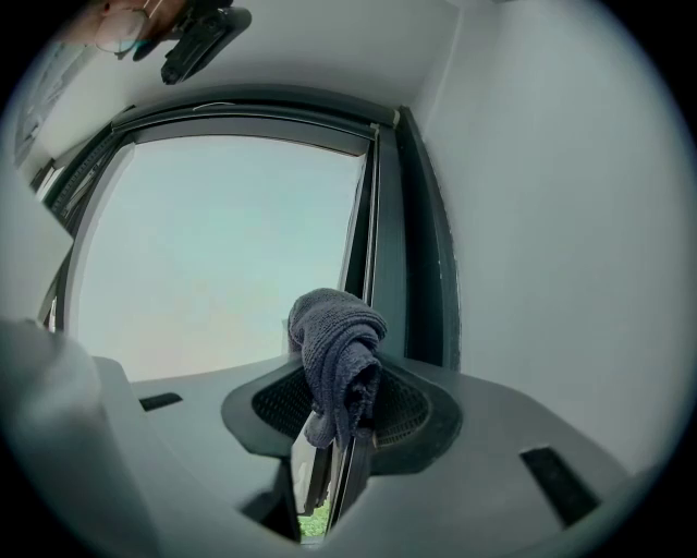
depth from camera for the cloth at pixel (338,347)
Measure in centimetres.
7.9
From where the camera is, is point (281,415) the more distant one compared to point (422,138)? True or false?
False.
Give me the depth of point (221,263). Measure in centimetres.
24.0
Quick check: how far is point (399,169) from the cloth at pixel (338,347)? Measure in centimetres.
23.0
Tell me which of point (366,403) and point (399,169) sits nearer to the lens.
point (366,403)
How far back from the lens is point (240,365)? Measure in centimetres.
21.6
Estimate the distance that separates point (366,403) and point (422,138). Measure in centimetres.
33.9
